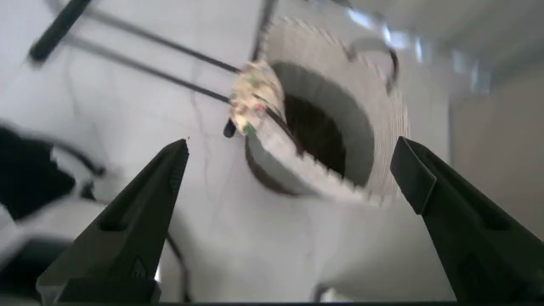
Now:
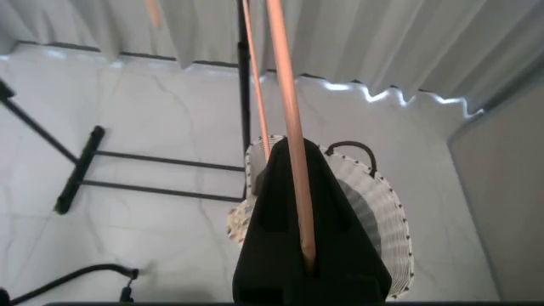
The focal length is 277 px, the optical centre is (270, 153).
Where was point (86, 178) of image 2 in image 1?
[70, 32]
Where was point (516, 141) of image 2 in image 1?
[519, 114]
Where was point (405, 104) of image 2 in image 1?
[421, 59]
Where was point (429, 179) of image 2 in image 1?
[421, 136]
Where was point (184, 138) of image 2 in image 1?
[188, 25]
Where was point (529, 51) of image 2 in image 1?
out of view
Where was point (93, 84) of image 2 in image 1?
out of view
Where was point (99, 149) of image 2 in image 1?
[91, 4]
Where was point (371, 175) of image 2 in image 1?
[388, 91]
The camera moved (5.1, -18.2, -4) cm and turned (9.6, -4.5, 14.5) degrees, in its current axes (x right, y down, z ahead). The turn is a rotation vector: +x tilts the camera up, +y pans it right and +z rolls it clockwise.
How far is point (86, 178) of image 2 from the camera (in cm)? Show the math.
In image 1: (70, 32)
Lens distortion: small
Without the rotation = (70, 32) rotated by (-9.6, 4.5, -14.5) degrees = (93, 133)
Shift in y = 133 − 178 = -45 px
Pixels from centre = 133 − 153 = -20 px
Depth = (focal length × move down − pixels from centre × move ahead) ÷ shift = (277 × (-18.2) − (-20) × (-4)) ÷ (-45) = (-5041.4 − 80) ÷ (-45) = -5121.4 ÷ (-45) = 113.8 cm
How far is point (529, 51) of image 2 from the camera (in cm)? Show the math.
In image 1: out of view, so can't triangulate
Depth by eye ≈ 117.8 cm
